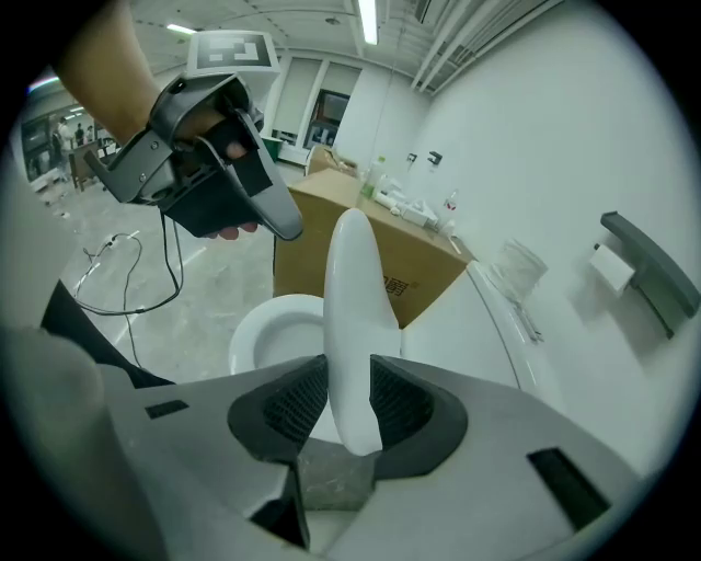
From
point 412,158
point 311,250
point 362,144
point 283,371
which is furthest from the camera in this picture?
point 362,144

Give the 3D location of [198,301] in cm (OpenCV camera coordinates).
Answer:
(-80.1, 13.9, 68.5)

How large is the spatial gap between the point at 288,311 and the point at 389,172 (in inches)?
145.55

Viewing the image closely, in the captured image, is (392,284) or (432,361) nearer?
(432,361)

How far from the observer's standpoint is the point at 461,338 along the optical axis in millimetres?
281

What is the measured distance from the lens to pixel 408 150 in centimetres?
280.4

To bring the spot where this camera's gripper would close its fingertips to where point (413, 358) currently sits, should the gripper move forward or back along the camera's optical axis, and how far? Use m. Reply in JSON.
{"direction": "forward", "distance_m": 0.284}

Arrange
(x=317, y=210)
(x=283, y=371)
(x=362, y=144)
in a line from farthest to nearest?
(x=362, y=144), (x=317, y=210), (x=283, y=371)

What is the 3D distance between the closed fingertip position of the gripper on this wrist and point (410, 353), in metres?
0.39

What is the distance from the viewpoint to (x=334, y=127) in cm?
290.2

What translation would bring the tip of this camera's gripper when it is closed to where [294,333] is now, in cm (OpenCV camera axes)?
(-16.1, 12.1, 35.8)

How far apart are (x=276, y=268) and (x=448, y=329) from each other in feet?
2.21

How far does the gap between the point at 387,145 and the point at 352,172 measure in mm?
1155

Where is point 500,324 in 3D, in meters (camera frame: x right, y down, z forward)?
(0.249, 0.082, 0.212)

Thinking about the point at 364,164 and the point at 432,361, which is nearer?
the point at 432,361

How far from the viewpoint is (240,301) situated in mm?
792

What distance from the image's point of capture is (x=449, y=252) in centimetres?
54.6

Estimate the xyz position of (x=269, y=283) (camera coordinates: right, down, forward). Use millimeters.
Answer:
(-494, 47, 955)

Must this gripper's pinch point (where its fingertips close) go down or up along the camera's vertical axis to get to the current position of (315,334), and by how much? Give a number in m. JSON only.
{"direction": "down", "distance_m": 0.129}

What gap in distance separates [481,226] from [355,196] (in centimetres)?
59.5

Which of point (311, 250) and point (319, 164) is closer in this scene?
point (311, 250)

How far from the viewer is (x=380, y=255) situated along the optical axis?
586mm

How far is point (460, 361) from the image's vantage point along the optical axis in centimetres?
25.9

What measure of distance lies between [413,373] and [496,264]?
0.34 metres

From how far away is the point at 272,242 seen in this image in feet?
4.06

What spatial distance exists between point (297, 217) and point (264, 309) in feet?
1.23

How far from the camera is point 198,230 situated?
0.366 ft
